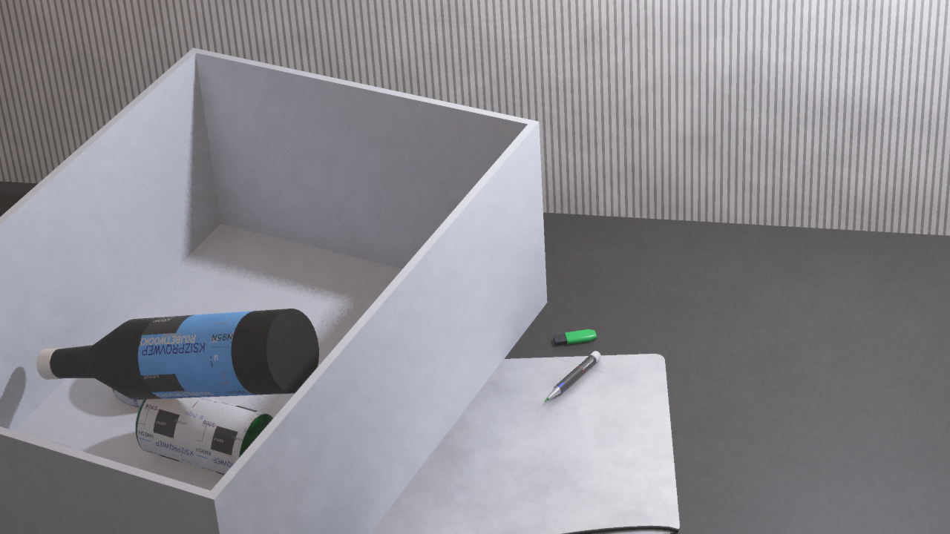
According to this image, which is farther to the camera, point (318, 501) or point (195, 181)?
point (195, 181)

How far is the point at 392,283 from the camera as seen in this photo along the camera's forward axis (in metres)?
1.97

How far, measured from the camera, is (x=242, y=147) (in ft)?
7.76

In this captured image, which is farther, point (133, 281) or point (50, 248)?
point (133, 281)

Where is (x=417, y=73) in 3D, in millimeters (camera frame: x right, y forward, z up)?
(-64, 2461, 214)

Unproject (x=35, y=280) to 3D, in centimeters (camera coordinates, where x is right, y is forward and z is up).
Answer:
(-42.4, 214.9, -1.3)

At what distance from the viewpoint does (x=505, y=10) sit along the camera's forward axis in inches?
94.23

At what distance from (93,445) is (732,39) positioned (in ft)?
2.61

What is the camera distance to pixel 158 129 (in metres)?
2.29

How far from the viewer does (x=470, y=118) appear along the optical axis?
2.20m

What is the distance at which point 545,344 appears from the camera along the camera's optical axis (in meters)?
2.24

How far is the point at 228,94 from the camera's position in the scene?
7.649ft

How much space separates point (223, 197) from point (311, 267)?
13.5 centimetres

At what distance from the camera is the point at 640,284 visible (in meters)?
2.32

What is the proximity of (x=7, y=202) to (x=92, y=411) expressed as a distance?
0.41 meters

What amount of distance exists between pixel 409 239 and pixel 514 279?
0.17 metres

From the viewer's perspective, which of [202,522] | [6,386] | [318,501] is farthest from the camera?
[6,386]
